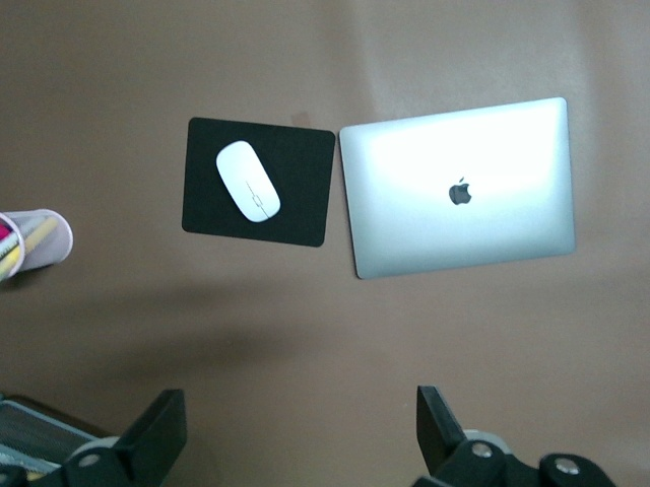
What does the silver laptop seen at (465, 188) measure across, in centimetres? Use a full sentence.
The breadth of the silver laptop seen at (465, 188) is about 20.9 cm.
